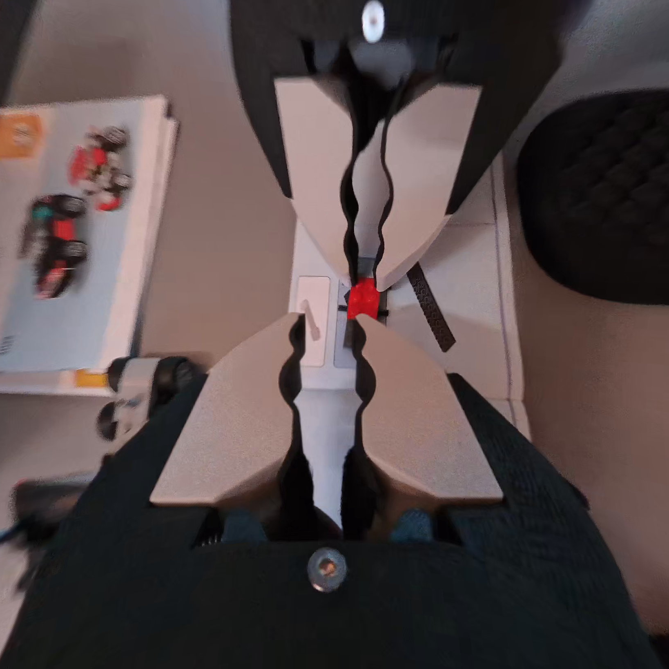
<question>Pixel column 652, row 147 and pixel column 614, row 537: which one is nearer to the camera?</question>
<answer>pixel column 614, row 537</answer>
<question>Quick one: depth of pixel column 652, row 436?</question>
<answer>16.1 centimetres</answer>
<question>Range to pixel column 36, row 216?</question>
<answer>22.2 centimetres</answer>
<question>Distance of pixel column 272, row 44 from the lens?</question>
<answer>10.3 centimetres</answer>
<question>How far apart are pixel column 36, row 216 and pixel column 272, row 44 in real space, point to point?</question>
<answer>21.7 centimetres</answer>
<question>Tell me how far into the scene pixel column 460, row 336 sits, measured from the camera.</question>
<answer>18.1 centimetres</answer>
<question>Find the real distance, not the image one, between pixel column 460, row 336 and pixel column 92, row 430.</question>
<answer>21.1 centimetres</answer>
